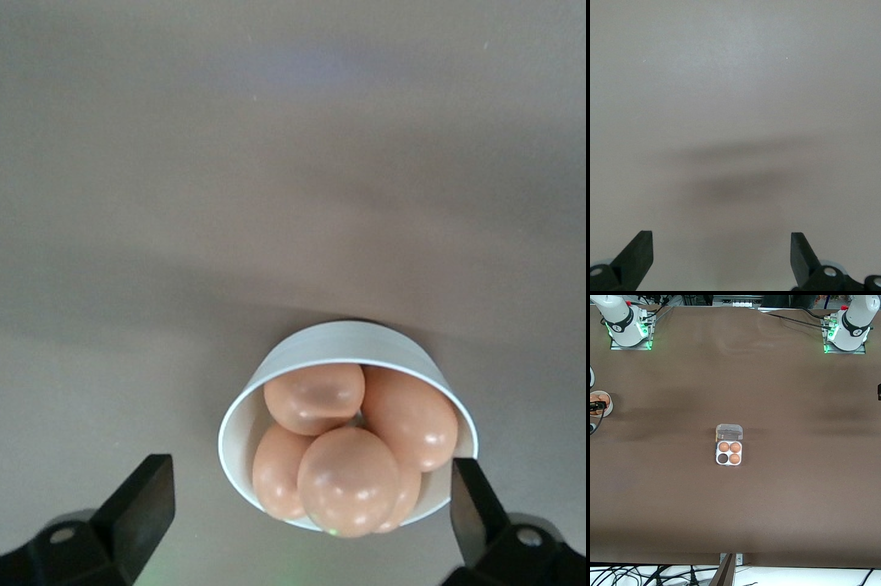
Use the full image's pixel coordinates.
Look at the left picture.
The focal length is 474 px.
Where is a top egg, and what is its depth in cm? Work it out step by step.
Location: (348, 479)
Edge pixels: (329, 433), (369, 532)
Apparent size = sqrt((369 - 329)^2 + (532 - 433)^2) = 107 px
True size ≈ 4.1 cm
Depth = focal length * true size / apparent size = 474 * 4.1 / 107 = 18.2 cm
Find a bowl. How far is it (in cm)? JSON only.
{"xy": [320, 348], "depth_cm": 19.9}
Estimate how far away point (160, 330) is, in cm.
23.3
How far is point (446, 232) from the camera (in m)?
0.205
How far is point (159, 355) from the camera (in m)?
0.242
